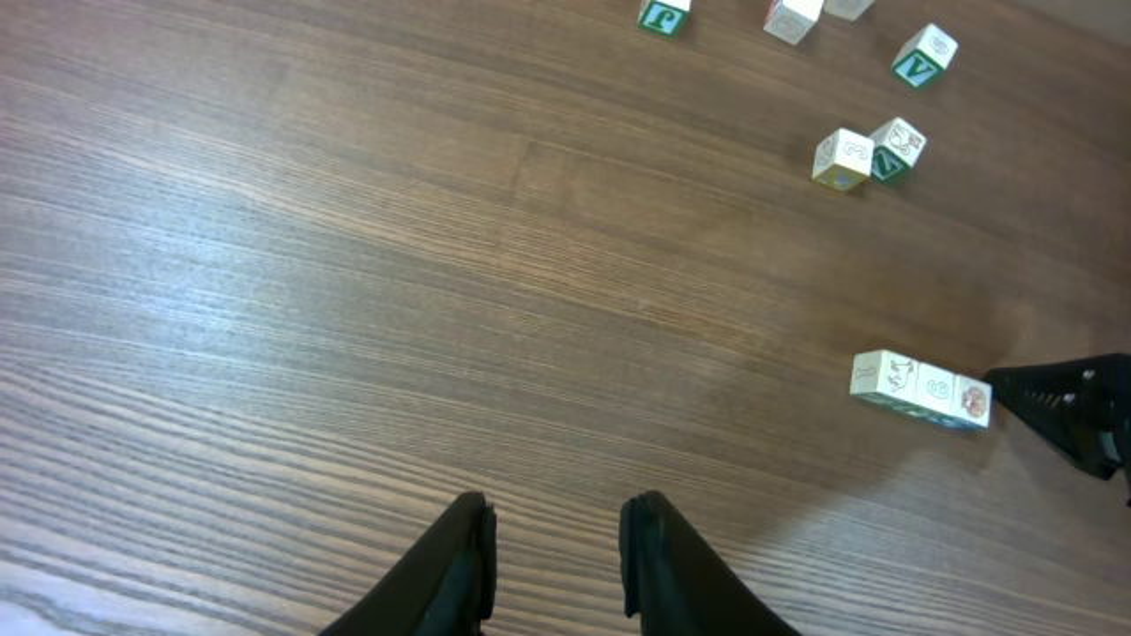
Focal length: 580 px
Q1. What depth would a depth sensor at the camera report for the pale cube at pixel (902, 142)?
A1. 0.424 meters

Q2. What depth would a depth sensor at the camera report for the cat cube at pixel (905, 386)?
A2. 0.382 meters

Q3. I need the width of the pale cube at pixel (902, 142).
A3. 0.037 meters

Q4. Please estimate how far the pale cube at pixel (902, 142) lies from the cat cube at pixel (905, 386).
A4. 0.183 meters

